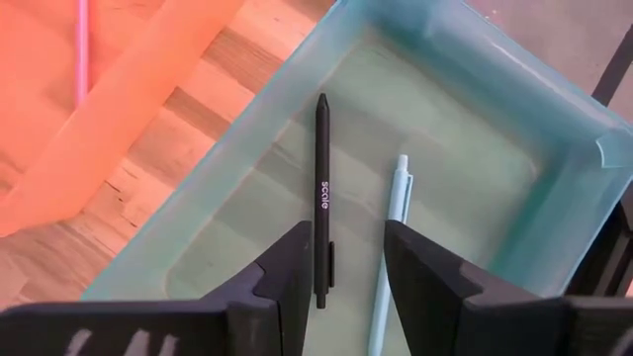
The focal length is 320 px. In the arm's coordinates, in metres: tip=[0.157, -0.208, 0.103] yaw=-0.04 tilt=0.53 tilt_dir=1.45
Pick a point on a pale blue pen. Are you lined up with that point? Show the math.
Pale blue pen: pixel (399, 194)
Where the gripper would land: (329, 234)
Gap right in the picture ≈ 0.048 m
Gap up in the picture ≈ 0.027 m
Picture right, in the arm's axes = (cos(yaw), sin(yaw)) = (cos(-0.04), sin(-0.04)) = (0.999, -0.040)
Picture up, in the arm's axes = (-sin(yaw), cos(yaw)) = (0.040, 0.999)
Move = gap right × picture right + gap up × picture up = 0.048 × (0.999, -0.040) + 0.027 × (0.040, 0.999) = (0.049, 0.025) m
Target = tip + move = (0.157, -0.208) + (0.049, 0.025) = (0.206, -0.183) m
Distance to move = √(0.049² + 0.025²) = 0.055 m
Lined up (within 0.02 m)? 0.055 ≥ 0.02, so no
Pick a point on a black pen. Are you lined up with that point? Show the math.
Black pen: pixel (321, 198)
Where the gripper would land: (329, 234)
Gap right in the picture ≈ -0.006 m
Gap up in the picture ≈ 0.024 m
Picture right, in the arm's axes = (cos(yaw), sin(yaw)) = (cos(-0.04), sin(-0.04)) = (0.999, -0.040)
Picture up, in the arm's axes = (-sin(yaw), cos(yaw)) = (0.040, 0.999)
Move = gap right × picture right + gap up × picture up = -0.006 × (0.999, -0.040) + 0.024 × (0.040, 0.999) = (-0.005, 0.024) m
Target = tip + move = (0.157, -0.208) + (-0.005, 0.024) = (0.152, -0.184) m
Distance to move = √((-0.005)² + 0.024²) = 0.025 m
Lined up (within 0.02 m)? 0.025 ≥ 0.02, so no
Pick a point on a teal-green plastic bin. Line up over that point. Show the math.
Teal-green plastic bin: pixel (554, 118)
Where the gripper would land: (329, 234)
Gap right in the picture ≈ 0.146 m
Gap up in the picture ≈ 0.075 m
Picture right, in the arm's axes = (cos(yaw), sin(yaw)) = (cos(-0.04), sin(-0.04)) = (0.999, -0.040)
Picture up, in the arm's axes = (-sin(yaw), cos(yaw)) = (0.040, 0.999)
Move = gap right × picture right + gap up × picture up = 0.146 × (0.999, -0.040) + 0.075 × (0.040, 0.999) = (0.149, 0.069) m
Target = tip + move = (0.157, -0.208) + (0.149, 0.069) = (0.306, -0.139) m
Distance to move = √(0.149² + 0.069²) = 0.164 m
Lined up to begin with (within 0.02 m)? 0.164 ≥ 0.02, so no
